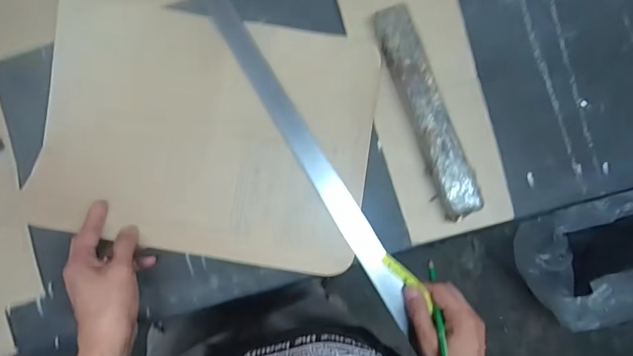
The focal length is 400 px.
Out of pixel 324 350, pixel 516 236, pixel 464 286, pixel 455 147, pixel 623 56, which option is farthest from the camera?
pixel 464 286

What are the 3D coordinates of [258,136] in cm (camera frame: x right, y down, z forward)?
(-7.3, -5.2, 49.6)

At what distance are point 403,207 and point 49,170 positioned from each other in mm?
433

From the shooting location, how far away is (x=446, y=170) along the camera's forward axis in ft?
1.549

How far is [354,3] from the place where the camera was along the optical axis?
51.9 centimetres

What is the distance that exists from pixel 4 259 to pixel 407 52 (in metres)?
0.537

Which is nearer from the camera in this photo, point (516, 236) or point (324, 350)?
point (324, 350)

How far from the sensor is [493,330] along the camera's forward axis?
1.435 meters

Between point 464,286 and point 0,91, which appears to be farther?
point 464,286

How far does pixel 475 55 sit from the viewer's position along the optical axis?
1.700 ft

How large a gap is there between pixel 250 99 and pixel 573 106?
1.335 ft

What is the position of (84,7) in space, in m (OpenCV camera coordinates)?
(-0.279, -0.204, 0.473)

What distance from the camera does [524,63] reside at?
20.71 inches

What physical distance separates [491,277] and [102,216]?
1.319 m

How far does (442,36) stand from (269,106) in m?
0.239

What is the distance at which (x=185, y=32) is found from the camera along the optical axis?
0.500 meters

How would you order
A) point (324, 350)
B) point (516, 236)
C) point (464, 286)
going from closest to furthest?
point (324, 350), point (516, 236), point (464, 286)

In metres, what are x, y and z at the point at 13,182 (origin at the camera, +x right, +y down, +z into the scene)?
(-0.366, 0.006, 0.469)

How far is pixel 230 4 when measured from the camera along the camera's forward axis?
511 mm

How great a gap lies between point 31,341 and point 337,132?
43.4 cm

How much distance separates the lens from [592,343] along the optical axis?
56.75 inches

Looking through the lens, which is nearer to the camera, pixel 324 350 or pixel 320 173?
pixel 324 350

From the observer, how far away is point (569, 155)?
513 millimetres
